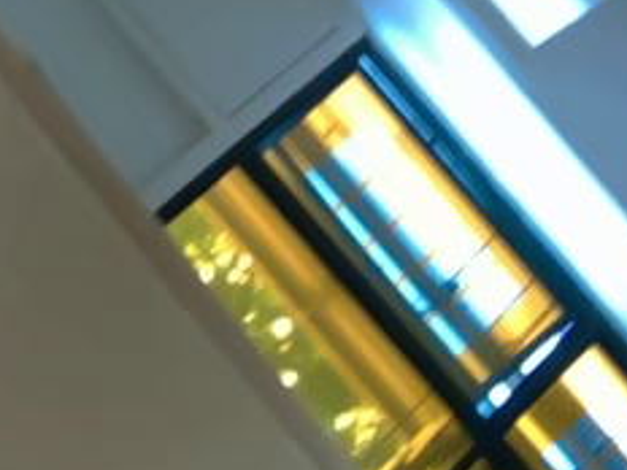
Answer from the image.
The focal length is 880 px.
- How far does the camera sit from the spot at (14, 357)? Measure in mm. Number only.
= 764
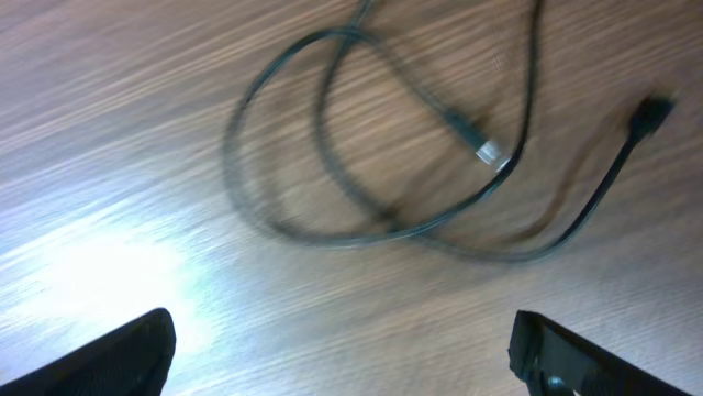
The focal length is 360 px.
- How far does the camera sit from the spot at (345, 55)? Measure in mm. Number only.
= 162
